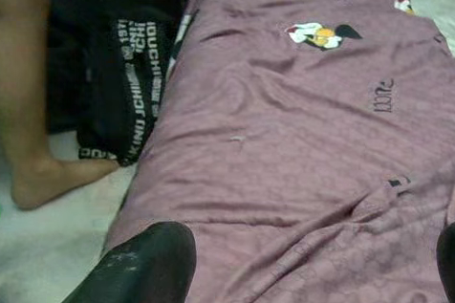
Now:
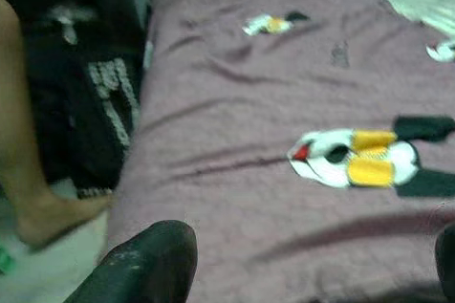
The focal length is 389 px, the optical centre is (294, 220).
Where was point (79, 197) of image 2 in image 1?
[81, 157]
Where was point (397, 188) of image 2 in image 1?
hidden
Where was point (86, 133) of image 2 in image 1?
[101, 92]
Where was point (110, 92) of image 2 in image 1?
[135, 54]
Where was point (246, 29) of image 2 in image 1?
[292, 34]
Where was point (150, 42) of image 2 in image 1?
[188, 16]
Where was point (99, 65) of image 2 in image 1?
[130, 24]
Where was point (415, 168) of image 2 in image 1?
hidden
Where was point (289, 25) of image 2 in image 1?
[338, 41]
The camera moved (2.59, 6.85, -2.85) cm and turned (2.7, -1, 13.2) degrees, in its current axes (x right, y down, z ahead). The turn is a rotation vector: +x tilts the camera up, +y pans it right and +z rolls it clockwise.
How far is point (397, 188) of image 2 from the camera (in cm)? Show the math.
Same point in image 1: hidden, so can't triangulate
Depth ≈ 28.3 cm
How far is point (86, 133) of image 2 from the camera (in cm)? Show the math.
Same point in image 1: (101, 92)
Lens distortion: small
With the camera's turn undone = (101, 92) rotated by (-2.7, 1, -13.2) degrees = (90, 158)
Parallax in y = 158 - 133 = 25 px
Pixels from centre = 158 - 220 = -62 px
Depth = (focal length · move down - pixels from centre · move ahead) / parallax = (389 · 6.85 - (-62) · (-2.85)) / 25 = (2664.65 - 176.7) / 25 = 2487.95 / 25 = 99.5 cm
